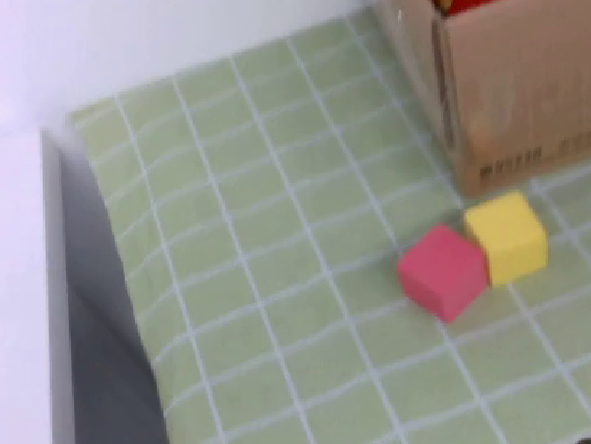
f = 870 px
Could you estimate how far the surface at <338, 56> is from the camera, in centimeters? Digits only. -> 68.0
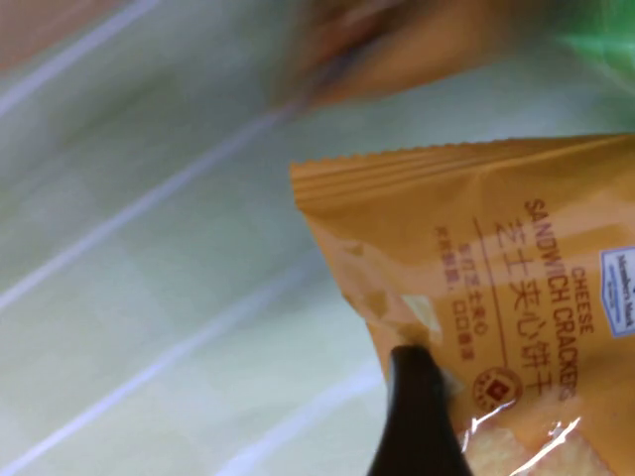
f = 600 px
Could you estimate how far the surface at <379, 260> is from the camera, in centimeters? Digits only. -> 10.8
